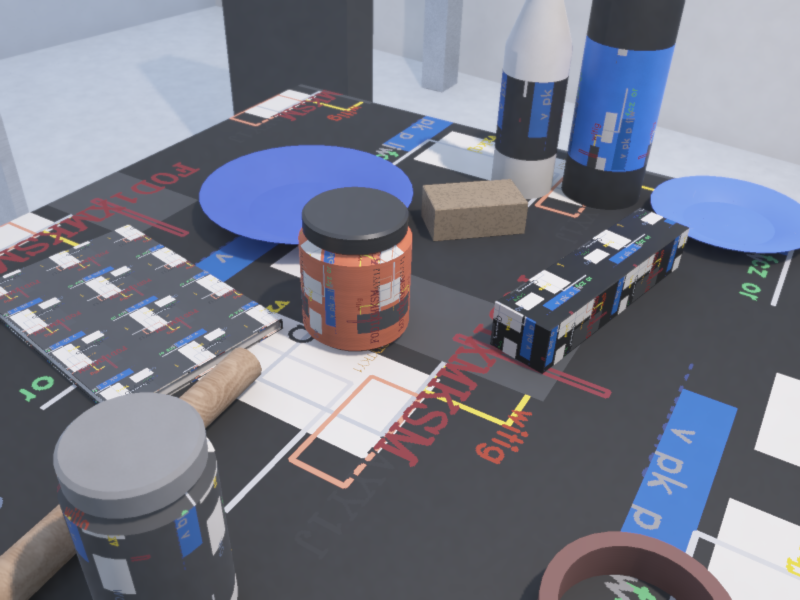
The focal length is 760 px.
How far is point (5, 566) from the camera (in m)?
0.361
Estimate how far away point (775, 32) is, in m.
2.519
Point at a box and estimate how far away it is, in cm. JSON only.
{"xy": [473, 209], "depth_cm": 65.4}
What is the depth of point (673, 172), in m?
2.584
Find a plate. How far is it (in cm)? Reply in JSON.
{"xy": [730, 213], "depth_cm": 71.3}
